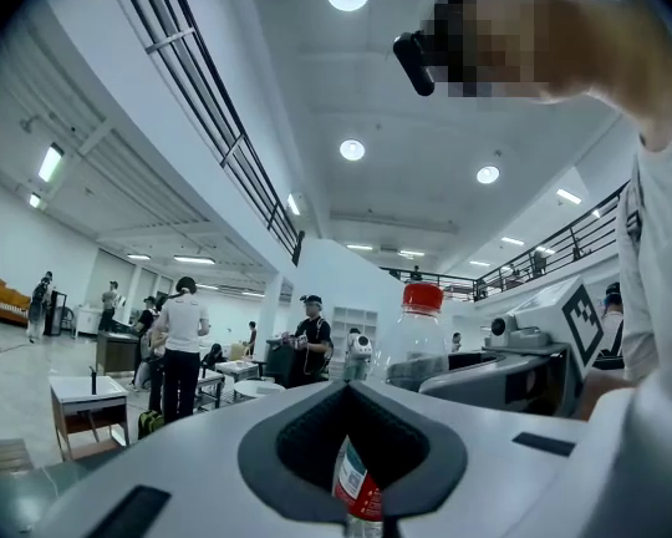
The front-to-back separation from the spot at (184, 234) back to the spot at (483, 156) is 3.2ft.
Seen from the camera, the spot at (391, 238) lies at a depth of 25.7ft.
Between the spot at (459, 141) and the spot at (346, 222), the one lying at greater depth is the spot at (346, 222).
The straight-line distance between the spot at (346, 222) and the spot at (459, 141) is 15.5ft.
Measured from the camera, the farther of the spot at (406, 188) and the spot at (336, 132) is the spot at (406, 188).
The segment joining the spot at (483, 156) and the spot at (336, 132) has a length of 12.0ft.
